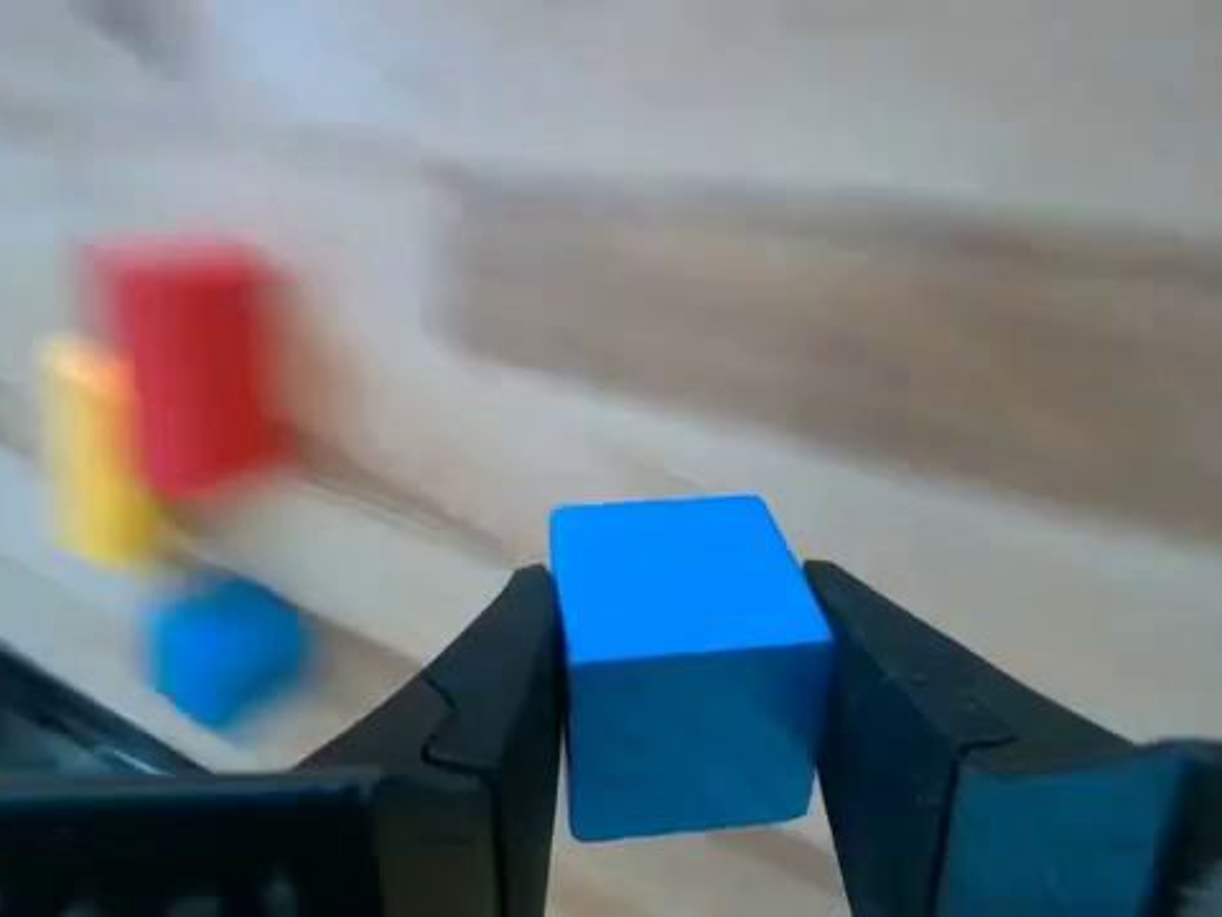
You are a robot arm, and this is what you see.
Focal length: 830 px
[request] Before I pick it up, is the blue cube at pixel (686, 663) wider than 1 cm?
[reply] yes
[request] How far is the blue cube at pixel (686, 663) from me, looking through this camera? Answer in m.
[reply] 0.085
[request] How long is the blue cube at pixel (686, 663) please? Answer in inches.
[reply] 1.6
